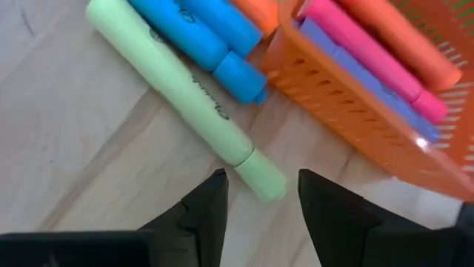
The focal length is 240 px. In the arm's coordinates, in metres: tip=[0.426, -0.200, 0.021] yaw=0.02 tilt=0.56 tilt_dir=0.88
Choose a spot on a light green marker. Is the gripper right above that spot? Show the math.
Light green marker: at (185, 96)
Where the gripper would land: (252, 176)
Error right in the picture: about -0.033 m
Error up in the picture: about 0.037 m
Picture right, in the arm's axes = (cos(yaw), sin(yaw)) = (cos(0.02), sin(0.02)) = (1.000, 0.020)
Picture up, in the arm's axes = (-sin(yaw), cos(yaw)) = (-0.020, 1.000)
Move = error right * picture right + error up * picture up = -0.033 * (1.000, 0.020) + 0.037 * (-0.020, 1.000) = (-0.034, 0.036) m
Target = tip + move = (0.426, -0.200) + (-0.034, 0.036) = (0.392, -0.164) m
Distance to move = sqrt((-0.034)^2 + 0.036^2) = 0.050 m
Lined up (within 0.02 m)? 0.050 >= 0.02, so no
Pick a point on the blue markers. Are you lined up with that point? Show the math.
Blue markers: at (200, 33)
Where the gripper would land: (252, 176)
Error right in the picture: about -0.028 m
Error up in the picture: about 0.066 m
Picture right, in the arm's axes = (cos(yaw), sin(yaw)) = (cos(0.02), sin(0.02)) = (1.000, 0.020)
Picture up, in the arm's axes = (-sin(yaw), cos(yaw)) = (-0.020, 1.000)
Move = error right * picture right + error up * picture up = -0.028 * (1.000, 0.020) + 0.066 * (-0.020, 1.000) = (-0.029, 0.065) m
Target = tip + move = (0.426, -0.200) + (-0.029, 0.065) = (0.397, -0.135) m
Distance to move = sqrt((-0.029)^2 + 0.065^2) = 0.071 m
Lined up (within 0.02 m)? 0.071 >= 0.02, so no
